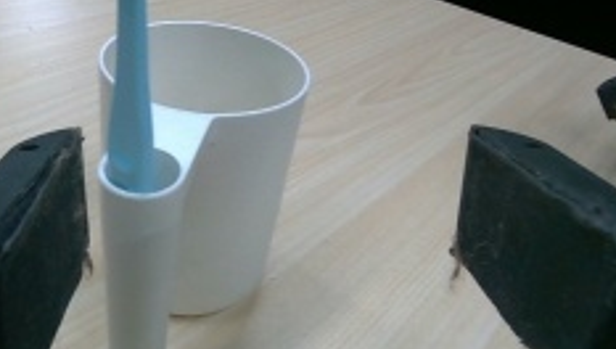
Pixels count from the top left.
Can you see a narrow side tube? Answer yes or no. Yes.
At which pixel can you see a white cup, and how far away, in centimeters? column 233, row 162, 18.5cm
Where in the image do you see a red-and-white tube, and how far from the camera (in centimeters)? No red-and-white tube visible.
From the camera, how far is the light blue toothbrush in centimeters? 11.1cm.
